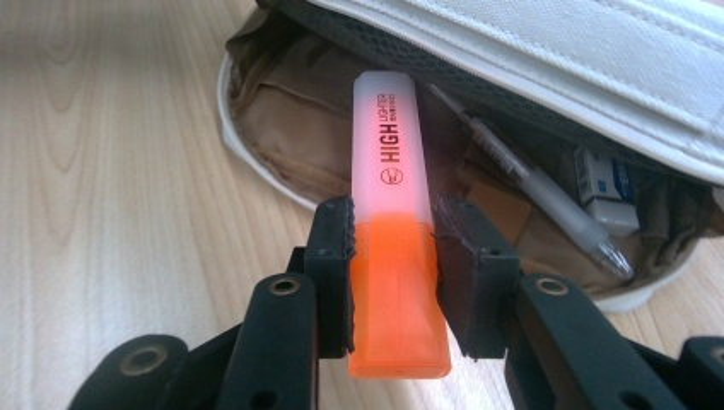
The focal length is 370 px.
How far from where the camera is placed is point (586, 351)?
0.052 metres

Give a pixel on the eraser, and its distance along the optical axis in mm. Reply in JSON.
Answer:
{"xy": [608, 188], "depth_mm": 158}

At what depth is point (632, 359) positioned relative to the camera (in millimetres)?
50

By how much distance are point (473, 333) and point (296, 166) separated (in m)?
0.118

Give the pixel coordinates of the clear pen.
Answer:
(538,193)

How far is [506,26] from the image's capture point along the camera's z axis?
0.105 metres

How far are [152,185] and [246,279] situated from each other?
0.222ft

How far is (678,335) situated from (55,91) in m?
0.321

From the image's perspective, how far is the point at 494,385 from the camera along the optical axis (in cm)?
13.9

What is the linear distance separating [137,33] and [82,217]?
124 mm

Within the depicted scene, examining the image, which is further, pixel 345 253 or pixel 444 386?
pixel 444 386

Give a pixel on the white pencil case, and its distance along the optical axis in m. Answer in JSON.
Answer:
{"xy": [547, 58], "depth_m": 0.101}

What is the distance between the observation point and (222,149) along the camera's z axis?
0.608 ft

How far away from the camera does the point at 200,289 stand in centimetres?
15.3

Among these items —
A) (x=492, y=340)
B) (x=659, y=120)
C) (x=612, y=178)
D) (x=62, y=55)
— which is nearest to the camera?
(x=492, y=340)

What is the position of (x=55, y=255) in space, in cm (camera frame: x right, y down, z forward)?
(-13.1, 2.2, 15.8)

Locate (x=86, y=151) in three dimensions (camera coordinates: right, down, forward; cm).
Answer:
(-13.7, -2.7, 18.3)

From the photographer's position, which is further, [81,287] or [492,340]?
[81,287]

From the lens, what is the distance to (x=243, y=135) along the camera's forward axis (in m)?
0.170

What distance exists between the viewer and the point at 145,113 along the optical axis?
195 mm
